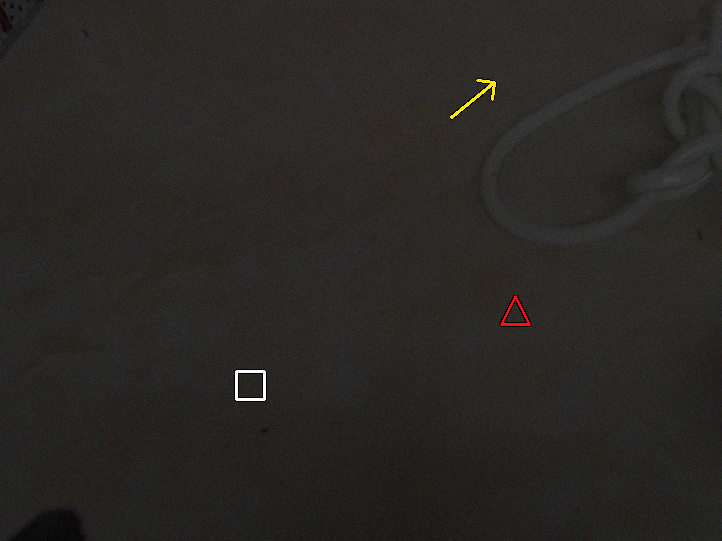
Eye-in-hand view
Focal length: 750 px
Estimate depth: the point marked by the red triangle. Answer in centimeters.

23.7 cm

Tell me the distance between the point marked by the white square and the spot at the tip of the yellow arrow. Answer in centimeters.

14.8 cm

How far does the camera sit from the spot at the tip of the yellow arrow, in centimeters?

30.1 cm

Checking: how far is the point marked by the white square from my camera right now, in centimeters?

24.2 cm

